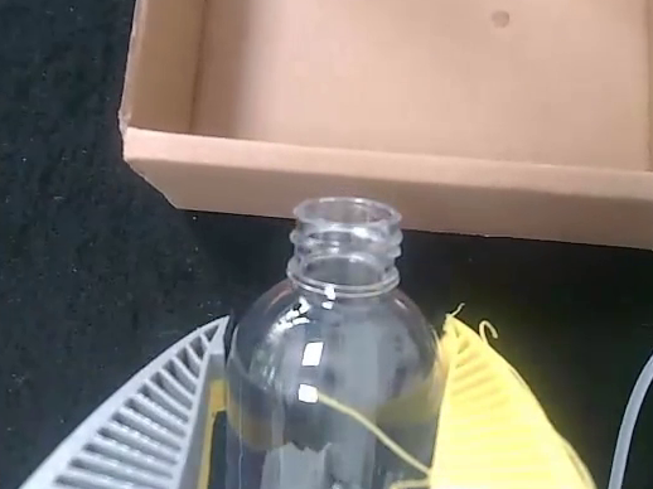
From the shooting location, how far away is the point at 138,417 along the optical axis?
95mm

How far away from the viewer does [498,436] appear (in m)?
0.095

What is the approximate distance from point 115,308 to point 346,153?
0.316 feet

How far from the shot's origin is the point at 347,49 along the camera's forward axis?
8.09 inches

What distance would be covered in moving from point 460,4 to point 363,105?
0.171ft

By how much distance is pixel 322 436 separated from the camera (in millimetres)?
104

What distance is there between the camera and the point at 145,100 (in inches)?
6.14

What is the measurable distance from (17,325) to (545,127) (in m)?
0.187

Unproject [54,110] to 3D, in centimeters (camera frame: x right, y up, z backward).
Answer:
(-9.5, 4.7, -20.1)

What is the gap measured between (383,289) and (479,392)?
0.086 ft

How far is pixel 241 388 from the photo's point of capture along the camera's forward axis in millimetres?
111

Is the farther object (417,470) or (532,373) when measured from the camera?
(532,373)

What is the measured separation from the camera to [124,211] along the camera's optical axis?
7.56 inches

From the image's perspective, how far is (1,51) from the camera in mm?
206

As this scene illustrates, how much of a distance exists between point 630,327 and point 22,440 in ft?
0.634

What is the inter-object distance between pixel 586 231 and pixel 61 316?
0.167 meters

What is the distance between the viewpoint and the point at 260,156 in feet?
0.456

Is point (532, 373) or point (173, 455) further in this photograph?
point (532, 373)

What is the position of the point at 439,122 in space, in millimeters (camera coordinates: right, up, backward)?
(39, 42, -199)

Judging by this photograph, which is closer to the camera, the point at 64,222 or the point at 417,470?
the point at 417,470

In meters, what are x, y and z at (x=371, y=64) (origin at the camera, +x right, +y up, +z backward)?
(0.016, 0.063, -0.204)
